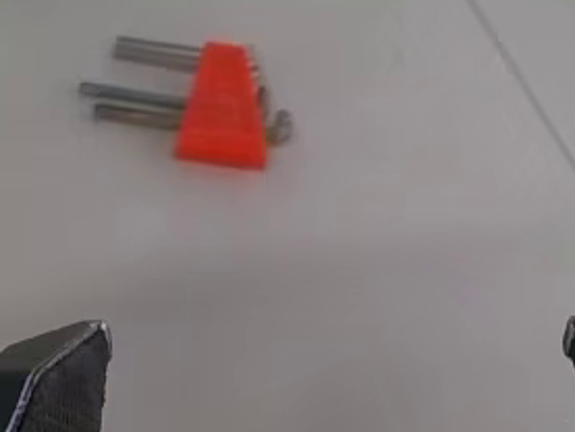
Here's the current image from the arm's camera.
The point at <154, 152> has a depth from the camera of 28 cm.
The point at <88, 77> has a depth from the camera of 29 cm.
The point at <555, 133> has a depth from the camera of 37 cm.
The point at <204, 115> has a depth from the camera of 28 cm.
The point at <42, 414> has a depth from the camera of 7 cm.
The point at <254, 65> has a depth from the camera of 33 cm.
